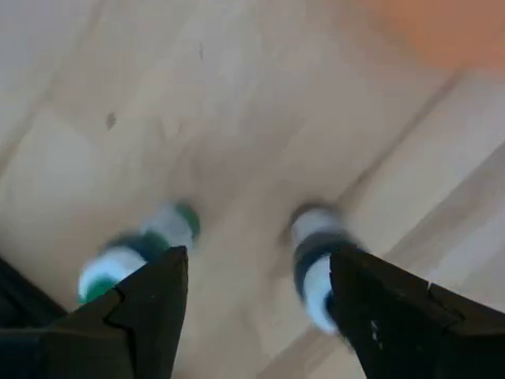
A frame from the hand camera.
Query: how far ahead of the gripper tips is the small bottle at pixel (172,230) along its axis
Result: Something like 0.079 m.
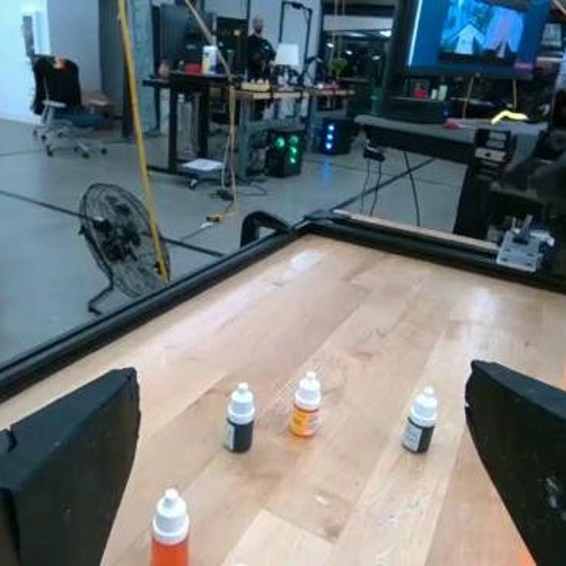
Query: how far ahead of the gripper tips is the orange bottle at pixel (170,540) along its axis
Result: Something like 0.099 m.
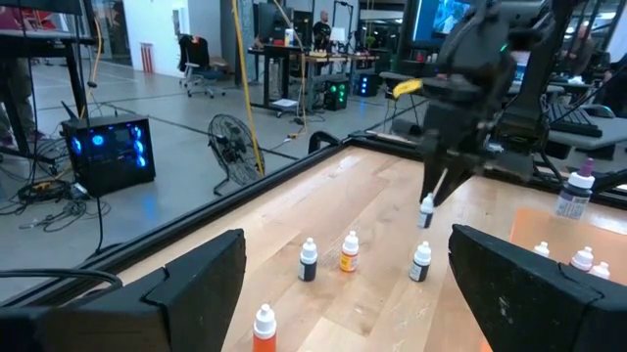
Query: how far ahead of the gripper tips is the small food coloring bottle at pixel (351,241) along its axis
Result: Something like 0.220 m.
